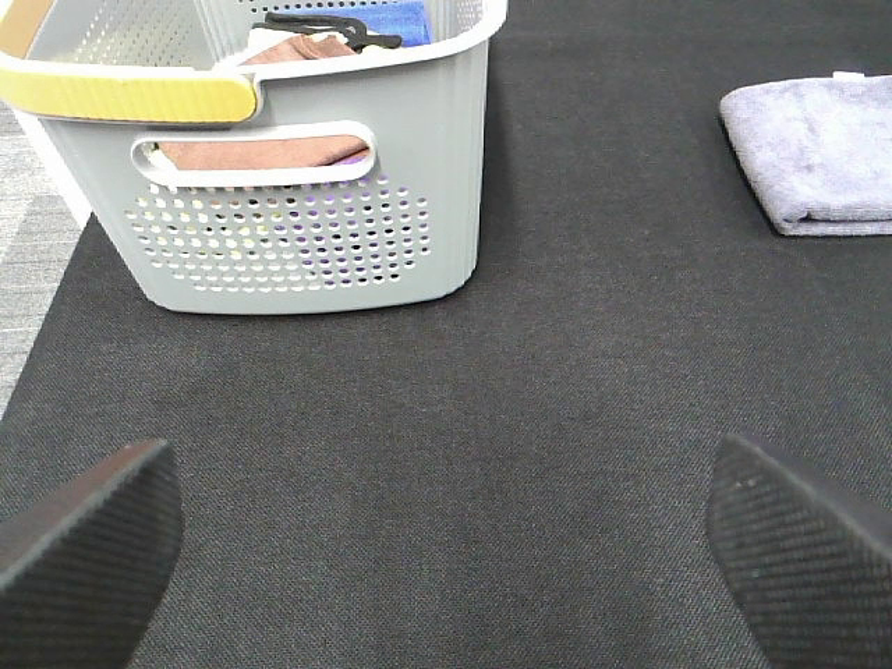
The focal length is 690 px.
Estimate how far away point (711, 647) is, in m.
0.317
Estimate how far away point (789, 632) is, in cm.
9.4
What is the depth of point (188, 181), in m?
0.344
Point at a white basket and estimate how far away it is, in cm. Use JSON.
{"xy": [379, 230], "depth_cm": 38.5}
